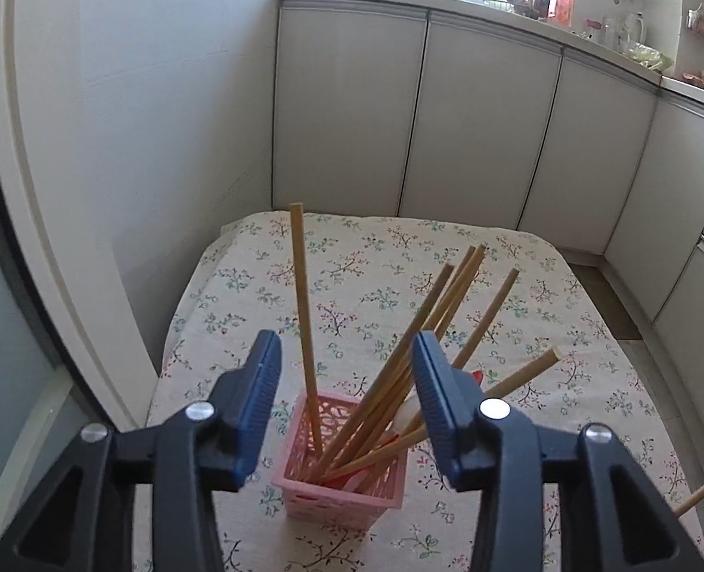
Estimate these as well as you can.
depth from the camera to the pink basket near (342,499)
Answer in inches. 7.4
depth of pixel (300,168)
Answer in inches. 40.5
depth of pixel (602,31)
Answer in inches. 38.7
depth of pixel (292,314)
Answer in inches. 17.5
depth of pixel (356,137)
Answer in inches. 37.7
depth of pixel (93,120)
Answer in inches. 11.4
